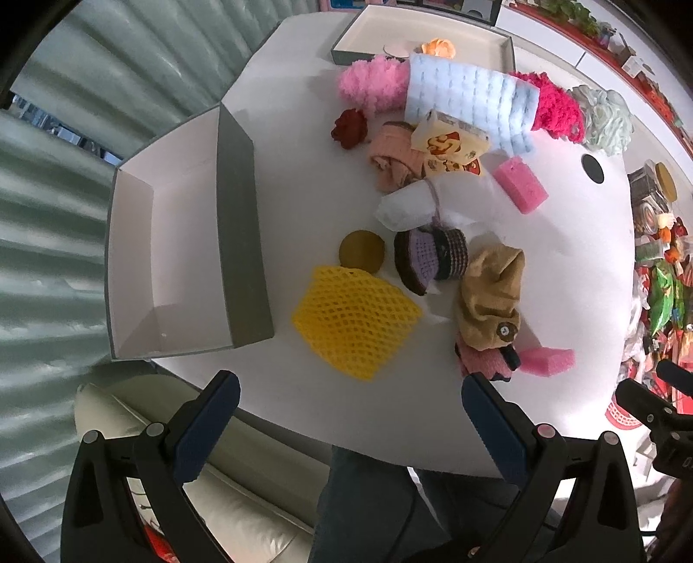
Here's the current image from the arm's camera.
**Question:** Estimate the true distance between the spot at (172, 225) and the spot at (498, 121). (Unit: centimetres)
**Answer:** 53.5 cm.

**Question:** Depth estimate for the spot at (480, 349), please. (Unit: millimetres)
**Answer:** 237 mm.

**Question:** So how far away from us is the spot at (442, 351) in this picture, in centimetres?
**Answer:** 31.1 cm.

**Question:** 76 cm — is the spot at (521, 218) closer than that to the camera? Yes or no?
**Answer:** Yes.

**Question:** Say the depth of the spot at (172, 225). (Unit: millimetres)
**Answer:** 376 mm.

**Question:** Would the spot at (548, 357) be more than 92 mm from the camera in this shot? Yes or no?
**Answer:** Yes.

